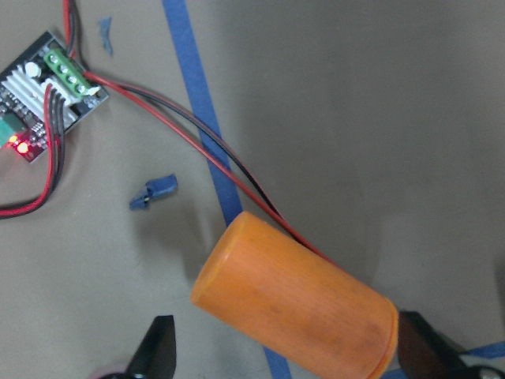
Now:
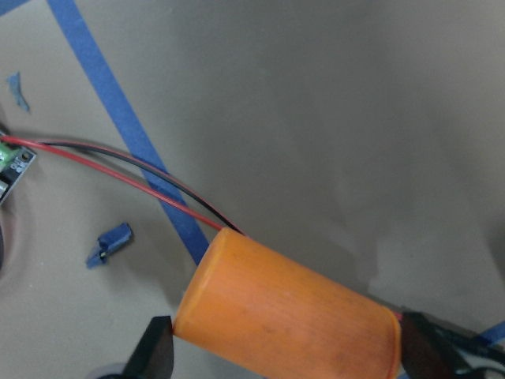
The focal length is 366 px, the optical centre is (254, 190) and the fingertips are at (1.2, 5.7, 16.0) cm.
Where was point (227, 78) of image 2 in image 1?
[296, 65]
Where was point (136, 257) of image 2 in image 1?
[175, 210]
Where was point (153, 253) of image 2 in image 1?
[191, 208]
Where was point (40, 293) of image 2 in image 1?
[81, 221]
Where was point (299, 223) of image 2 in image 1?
[328, 211]
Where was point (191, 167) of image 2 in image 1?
[243, 139]
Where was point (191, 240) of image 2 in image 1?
[228, 204]
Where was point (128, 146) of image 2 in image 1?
[192, 106]
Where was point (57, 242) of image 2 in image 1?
[108, 179]
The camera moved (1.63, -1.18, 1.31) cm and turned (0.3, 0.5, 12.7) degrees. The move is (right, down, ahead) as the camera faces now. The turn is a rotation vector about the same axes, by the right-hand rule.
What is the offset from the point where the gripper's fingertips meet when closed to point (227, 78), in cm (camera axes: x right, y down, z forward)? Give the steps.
Same point in image 1: (296, 65)
Lens distortion: small
Corrected for the turn = (296, 65) rotated by (-0.3, -0.5, -12.7) degrees = (265, 61)
Disparity in x = 265 − 227 = 38 px
Pixels from centre = 265 − 254 = 11 px
Depth = (focal length × move right − pixels from centre × move ahead) ÷ disparity = (366 × 1.63 − 11 × 1.31) ÷ 38 = (596.58 − 14.41) ÷ 38 = 582.17 ÷ 38 = 15.3 cm
Right of the camera = (x − centre x) × depth ÷ focal length = (227 − 254) × 15.3 ÷ 366 = -1.1 cm
Down from the camera = (y − centre y) × depth ÷ focal length = (78 − 190) × 15.3 ÷ 366 = -4.7 cm
From the fingertips = (right, down, depth) − fingertips = (-1.1, -4.7, 15.3) − (1.2, 5.7, 16.0) = (-2.3, -10.4, -0.7) cm
If I closed now, would that point be between the fingertips? no
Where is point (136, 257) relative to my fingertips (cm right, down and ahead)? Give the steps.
Same point in image 1: (175, 210)
Lens distortion: small
Corrected for the turn = (175, 210) rotated by (-0.3, -0.5, -12.7) degrees = (178, 229)
Disparity in x = 178 − 136 = 42 px
Pixels from centre = 178 − 254 = -76 px
Depth = (focal length × move right − pixels from centre × move ahead) ÷ disparity = (366 × 1.63 − (-76) × 1.31) ÷ 42 = (596.58 − (-99.56)) ÷ 42 = 696.14 ÷ 42 = 16.6 cm
Right of the camera = (x − centre x) × depth ÷ focal length = (136 − 254) × 16.6 ÷ 366 = -5.4 cm
Down from the camera = (y − centre y) × depth ÷ focal length = (257 − 190) × 16.6 ÷ 366 = 3.0 cm
From the fingertips = (right, down, depth) − fingertips = (-5.4, 3.0, 16.6) − (1.2, 5.7, 16.0) = (-6.6, -2.7, 0.6) cm
If I closed now, would that point be between the fingertips? no
